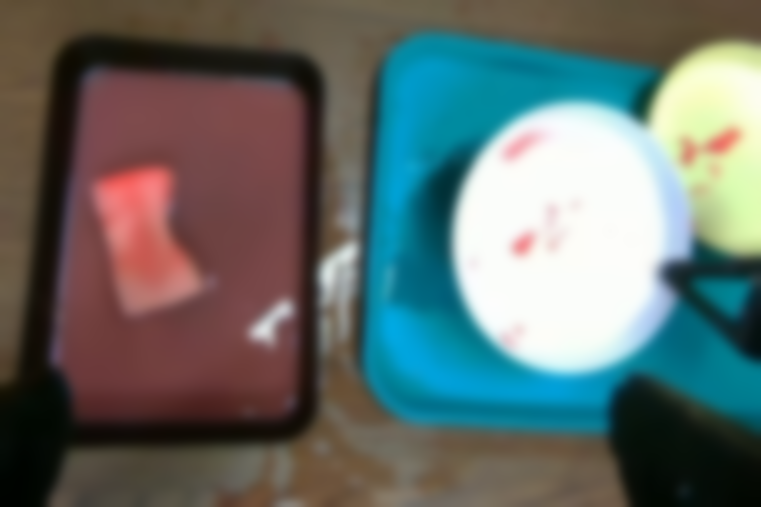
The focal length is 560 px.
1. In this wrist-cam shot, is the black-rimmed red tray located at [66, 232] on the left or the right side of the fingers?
Left.
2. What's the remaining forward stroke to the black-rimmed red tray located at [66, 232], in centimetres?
Approx. 26.9 centimetres.
